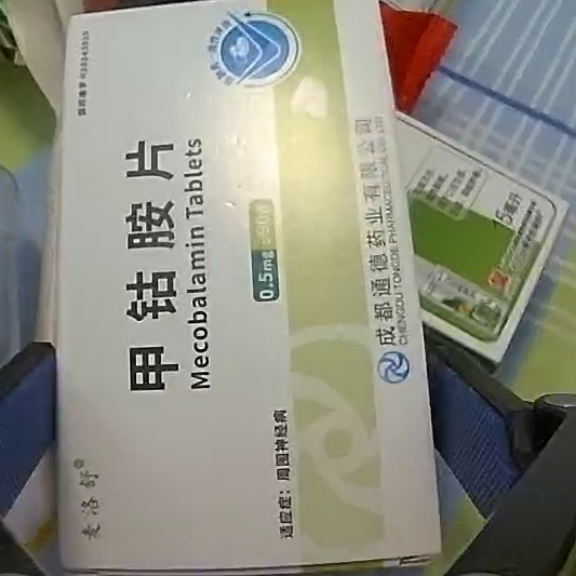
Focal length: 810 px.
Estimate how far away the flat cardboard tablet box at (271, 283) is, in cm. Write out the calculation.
Physical size ≈ 7.1 cm
Opposite edges: (44, 298), (416, 275)
Size in the image = √((416 − 44)² + (298 − 275)²) = 373 px
Distance = focal length × physical size / size in the image = 810 × 7.1 / 373 = 15.4 cm
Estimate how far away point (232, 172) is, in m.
0.159
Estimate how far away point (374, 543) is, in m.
0.129
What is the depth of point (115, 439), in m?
0.140
